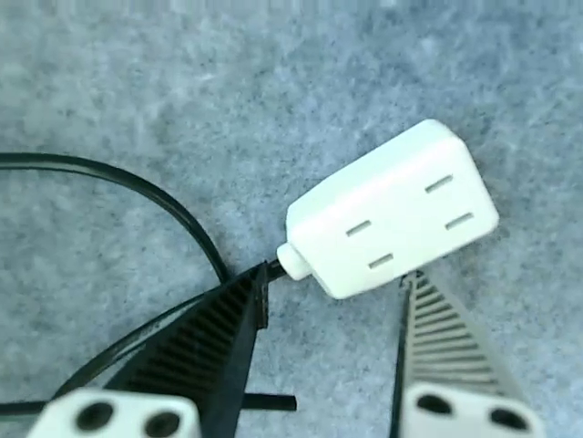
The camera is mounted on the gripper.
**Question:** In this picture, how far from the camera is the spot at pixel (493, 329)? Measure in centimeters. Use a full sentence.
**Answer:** The distance between the lens and the spot at pixel (493, 329) is 14.6 cm.

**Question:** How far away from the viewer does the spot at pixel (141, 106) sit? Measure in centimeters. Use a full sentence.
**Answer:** The picture puts the spot at pixel (141, 106) at a depth of 10.9 cm.

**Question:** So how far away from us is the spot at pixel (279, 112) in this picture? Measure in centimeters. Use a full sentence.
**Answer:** The range from the camera to the spot at pixel (279, 112) is 11.1 cm.

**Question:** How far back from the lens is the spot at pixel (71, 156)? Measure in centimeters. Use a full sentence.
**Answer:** The spot at pixel (71, 156) has a depth from the camera of 11.4 cm.

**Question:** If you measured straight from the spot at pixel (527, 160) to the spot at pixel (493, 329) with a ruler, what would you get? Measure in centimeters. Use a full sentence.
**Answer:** Going straight from the spot at pixel (527, 160) to the spot at pixel (493, 329) covers 6.2 cm.

